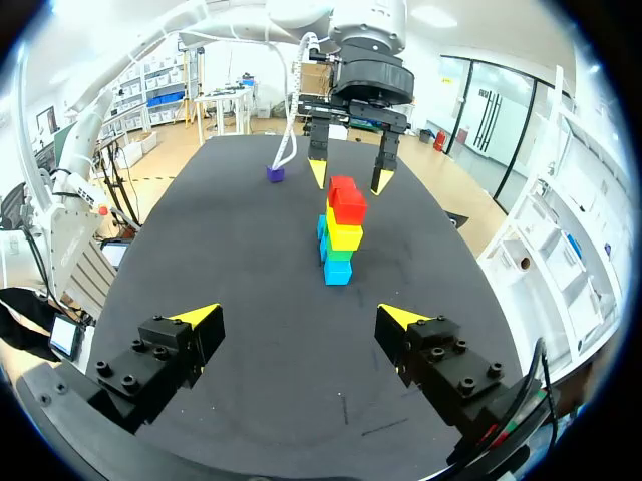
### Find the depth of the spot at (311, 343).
around 22.2 centimeters

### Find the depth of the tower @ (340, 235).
around 23.8 centimeters

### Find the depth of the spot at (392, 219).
around 40.7 centimeters

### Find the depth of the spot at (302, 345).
around 21.9 centimeters

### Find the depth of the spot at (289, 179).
around 47.3 centimeters

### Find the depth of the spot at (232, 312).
around 23.8 centimeters

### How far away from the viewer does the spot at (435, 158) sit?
around 317.2 centimeters

